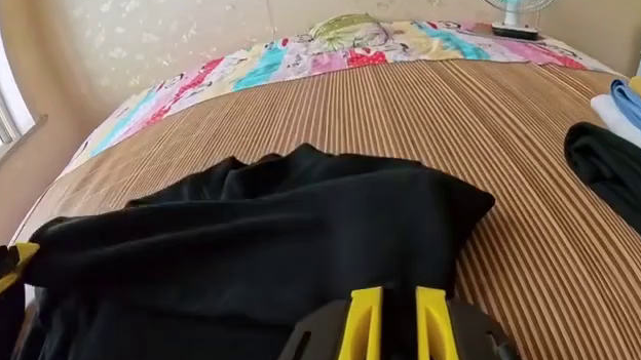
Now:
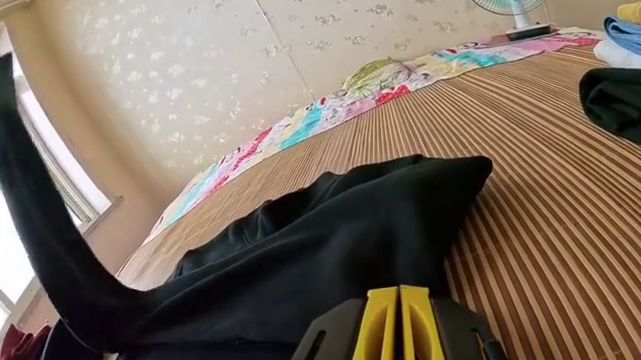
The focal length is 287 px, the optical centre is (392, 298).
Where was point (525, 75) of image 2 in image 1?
[510, 86]
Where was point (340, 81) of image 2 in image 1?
[308, 25]
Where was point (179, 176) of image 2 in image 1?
[110, 97]
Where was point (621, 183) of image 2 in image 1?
[584, 237]
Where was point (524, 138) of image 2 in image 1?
[508, 165]
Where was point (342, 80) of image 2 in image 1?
[311, 24]
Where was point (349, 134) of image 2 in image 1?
[320, 96]
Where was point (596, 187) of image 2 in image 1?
[564, 236]
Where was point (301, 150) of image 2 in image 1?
[260, 97]
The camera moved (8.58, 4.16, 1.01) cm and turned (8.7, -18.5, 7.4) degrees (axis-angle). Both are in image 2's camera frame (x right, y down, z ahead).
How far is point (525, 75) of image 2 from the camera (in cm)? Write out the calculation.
Same point in image 1: (510, 86)
Lens distortion: too large to triangulate
Depth ≈ 51.3 cm
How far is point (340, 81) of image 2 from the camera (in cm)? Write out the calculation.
Same point in image 1: (308, 25)
Lens distortion: too large to triangulate
Depth ≈ 137.8 cm
